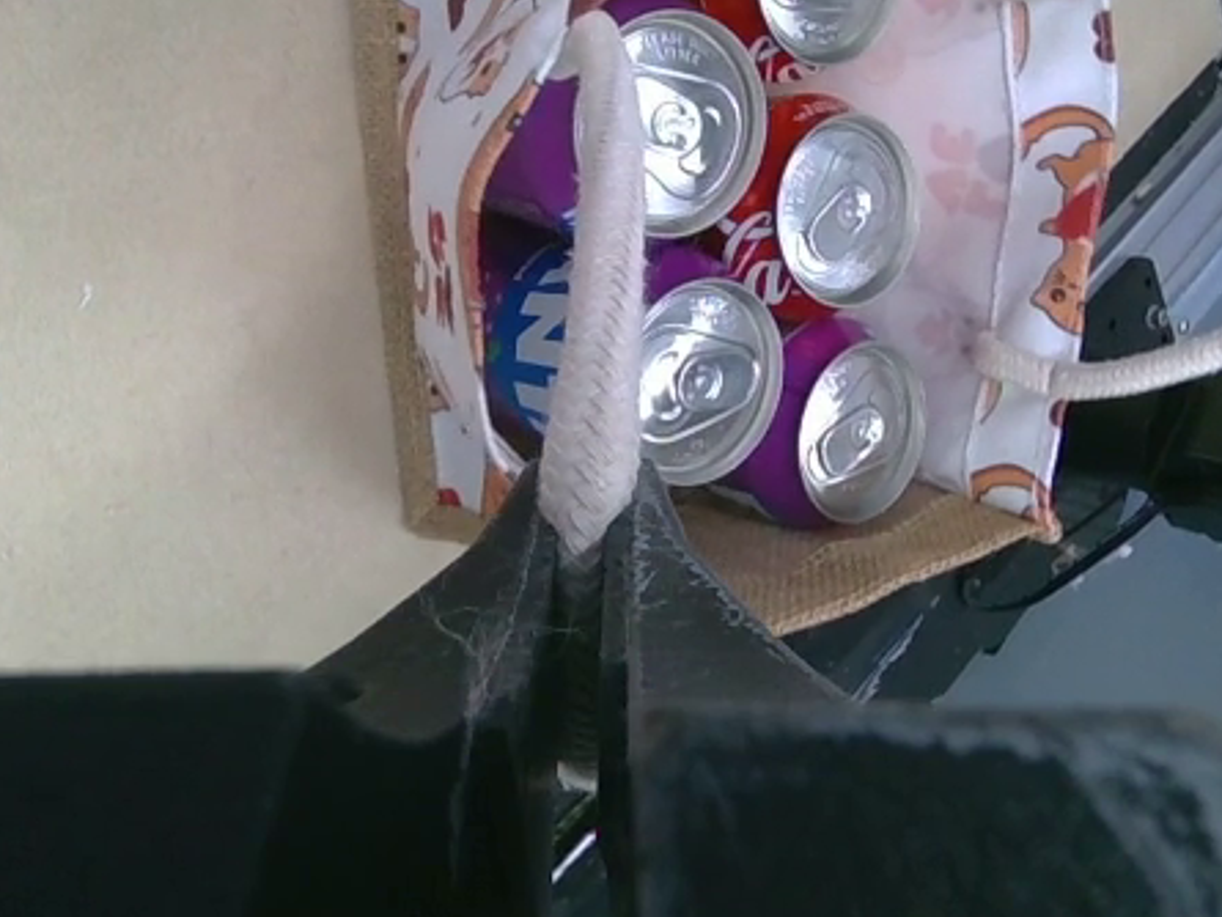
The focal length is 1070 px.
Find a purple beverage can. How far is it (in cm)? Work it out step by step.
Pixel: (838, 457)
Edge pixels: (800, 526), (877, 341)
Size in the image = sqrt((877 - 800)^2 + (526 - 341)^2) = 200 px
True size: about 5.8 cm
Distance = focal length * true size / size in the image = 1070 * 5.8 / 200 = 31.0 cm
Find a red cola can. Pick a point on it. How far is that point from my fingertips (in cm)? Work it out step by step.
Where the fingertips would meet: pixel (594, 483), depth: about 14.8 cm
Red cola can: pixel (819, 237), depth: about 29.3 cm
Ahead = object depth - fingertip depth = 29.3 - 14.8 = 14.5 cm
Right of the fingertips: about 5.4 cm
Down from the fingertips: about -4.3 cm
Total distance = sqrt(ahead^2 + right^2 + down^2) = sqrt(14.5^2 + 5.4^2 + (-4.3)^2) = 16.1 cm
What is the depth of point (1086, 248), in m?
0.286
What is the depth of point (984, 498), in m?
0.313
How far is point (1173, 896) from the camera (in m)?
0.029
